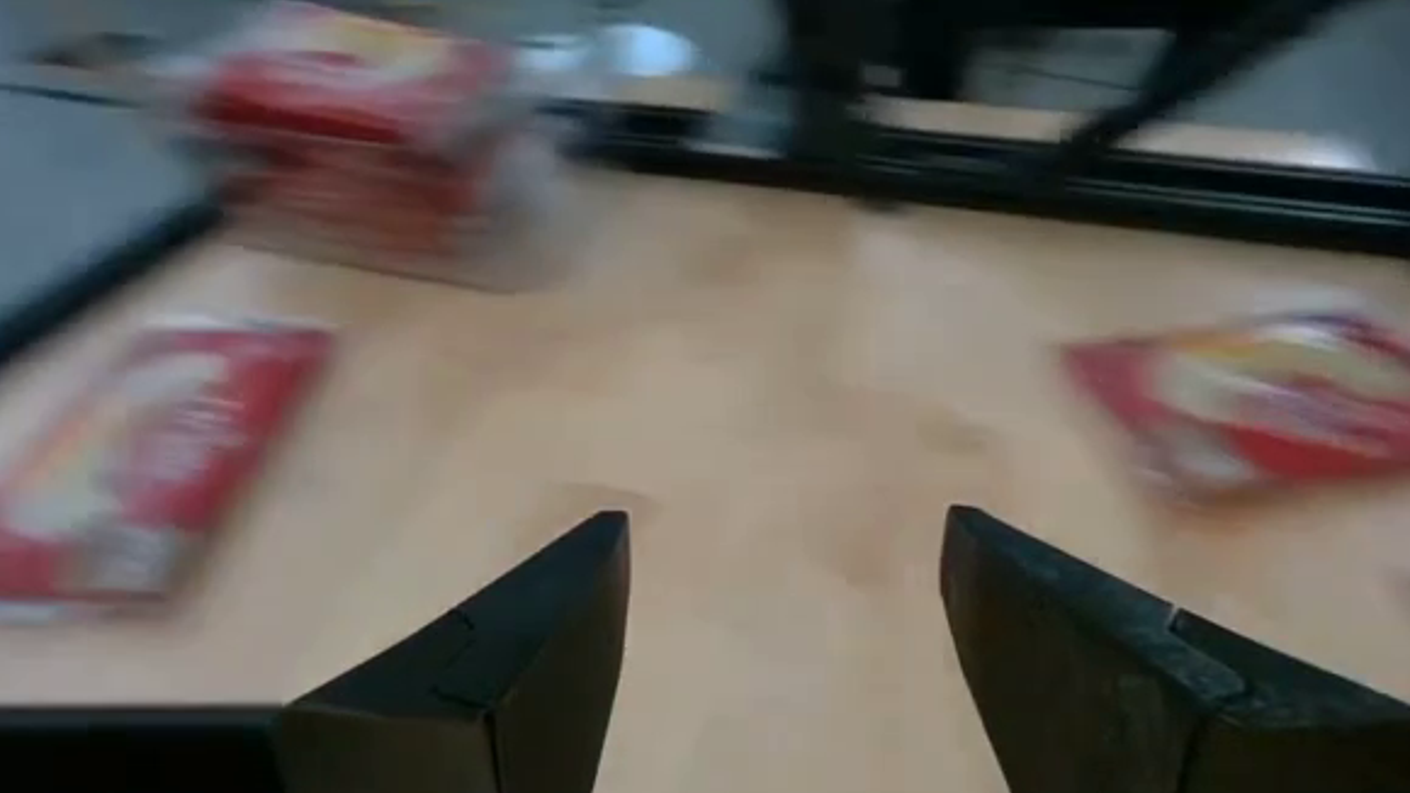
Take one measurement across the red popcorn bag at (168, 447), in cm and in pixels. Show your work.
Real size ≈ 17.7 cm
Edge pixels: (12, 601), (295, 323)
Size in pixels = √((295 − 12)² + (601 − 323)²) = 397 px
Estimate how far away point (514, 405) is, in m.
0.37
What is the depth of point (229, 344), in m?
0.41
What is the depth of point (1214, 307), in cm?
41.7
